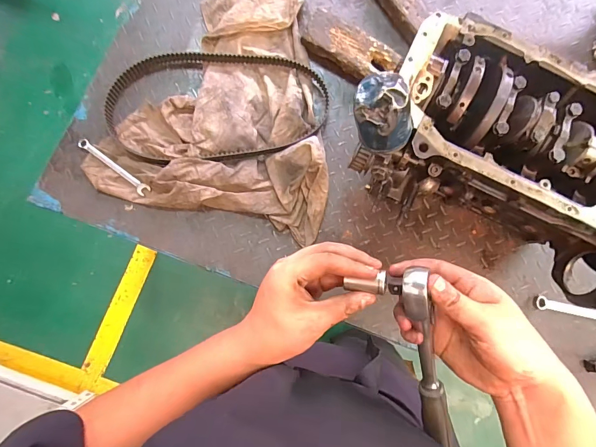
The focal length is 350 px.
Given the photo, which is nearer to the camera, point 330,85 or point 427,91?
point 427,91

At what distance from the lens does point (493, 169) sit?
0.51 metres

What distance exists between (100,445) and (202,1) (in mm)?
866

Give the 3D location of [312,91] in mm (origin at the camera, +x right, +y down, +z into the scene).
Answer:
(32, -300, 799)

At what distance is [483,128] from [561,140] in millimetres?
126

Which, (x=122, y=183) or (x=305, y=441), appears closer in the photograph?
(x=305, y=441)

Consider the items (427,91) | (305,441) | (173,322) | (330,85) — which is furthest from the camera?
(173,322)

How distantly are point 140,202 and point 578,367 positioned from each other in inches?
38.95

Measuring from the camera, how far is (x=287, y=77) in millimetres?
787

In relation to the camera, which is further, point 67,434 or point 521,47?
point 521,47

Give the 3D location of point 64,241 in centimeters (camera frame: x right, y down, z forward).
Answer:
(-106.0, 8.0, 159.9)

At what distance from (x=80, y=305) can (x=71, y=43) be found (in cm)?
118.0

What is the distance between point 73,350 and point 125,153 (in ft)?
4.58

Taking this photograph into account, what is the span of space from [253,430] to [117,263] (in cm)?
176.0

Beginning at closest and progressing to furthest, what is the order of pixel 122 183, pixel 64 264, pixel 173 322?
pixel 122 183, pixel 173 322, pixel 64 264

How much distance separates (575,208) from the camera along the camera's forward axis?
519mm

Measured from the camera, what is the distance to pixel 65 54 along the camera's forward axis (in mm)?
1534

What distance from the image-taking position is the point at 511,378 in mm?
290

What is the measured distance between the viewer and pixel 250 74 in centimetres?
78.2

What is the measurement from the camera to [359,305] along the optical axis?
330 millimetres

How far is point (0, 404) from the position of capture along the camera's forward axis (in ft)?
4.31

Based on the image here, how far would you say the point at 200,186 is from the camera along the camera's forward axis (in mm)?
716

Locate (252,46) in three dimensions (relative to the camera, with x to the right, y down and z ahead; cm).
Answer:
(-10.2, -39.6, 78.6)
